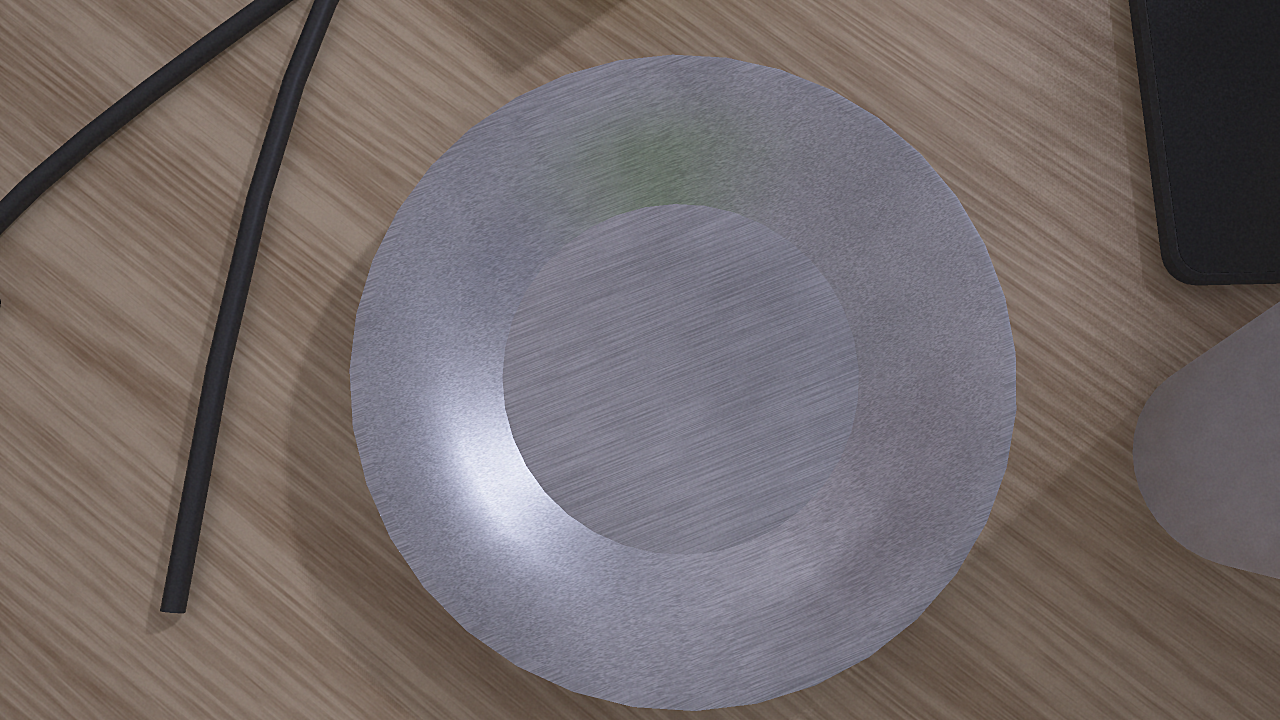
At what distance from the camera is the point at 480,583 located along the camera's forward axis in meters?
0.276

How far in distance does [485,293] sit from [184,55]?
0.409 feet

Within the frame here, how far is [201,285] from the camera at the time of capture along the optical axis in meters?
0.312

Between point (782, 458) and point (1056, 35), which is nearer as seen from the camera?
point (782, 458)

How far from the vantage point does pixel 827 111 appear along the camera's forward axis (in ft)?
0.986

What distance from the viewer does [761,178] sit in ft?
1.012

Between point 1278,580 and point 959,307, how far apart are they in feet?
0.400

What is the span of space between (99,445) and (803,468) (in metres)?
0.209

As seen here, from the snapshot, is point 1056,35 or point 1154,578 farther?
point 1056,35

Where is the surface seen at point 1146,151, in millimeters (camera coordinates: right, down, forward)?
(159, -66, 320)

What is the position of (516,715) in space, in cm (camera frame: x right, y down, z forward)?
(-3.5, 10.1, 28.7)

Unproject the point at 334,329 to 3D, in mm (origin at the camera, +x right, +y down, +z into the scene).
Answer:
(-93, -9, 309)

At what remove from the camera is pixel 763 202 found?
0.310 meters

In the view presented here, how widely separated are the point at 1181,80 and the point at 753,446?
0.176 metres

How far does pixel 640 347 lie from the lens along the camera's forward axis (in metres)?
0.303

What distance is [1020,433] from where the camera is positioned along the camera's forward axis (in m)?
0.302

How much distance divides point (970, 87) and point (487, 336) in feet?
0.565

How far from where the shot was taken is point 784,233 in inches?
12.20

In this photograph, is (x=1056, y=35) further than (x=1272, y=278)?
Yes

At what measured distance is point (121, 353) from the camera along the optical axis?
0.308m

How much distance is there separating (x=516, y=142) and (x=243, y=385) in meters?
0.110
